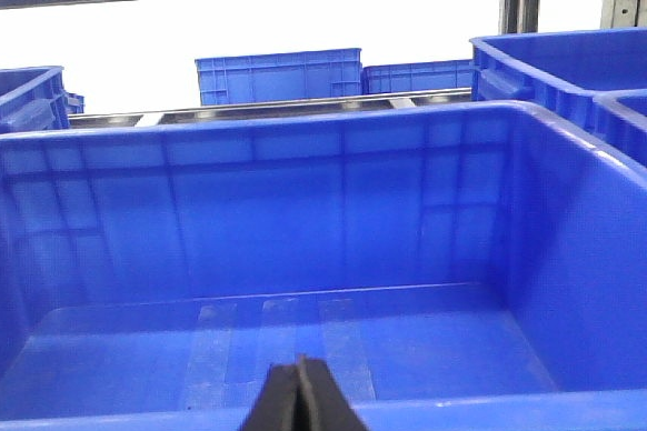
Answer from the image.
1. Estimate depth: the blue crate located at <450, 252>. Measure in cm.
Approximately 47.5 centimetres.
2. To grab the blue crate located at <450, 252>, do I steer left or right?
Right.
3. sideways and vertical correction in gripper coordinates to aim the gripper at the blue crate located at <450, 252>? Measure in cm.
13.5 centimetres right; 9.5 centimetres down.
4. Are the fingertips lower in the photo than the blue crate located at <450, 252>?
Yes.
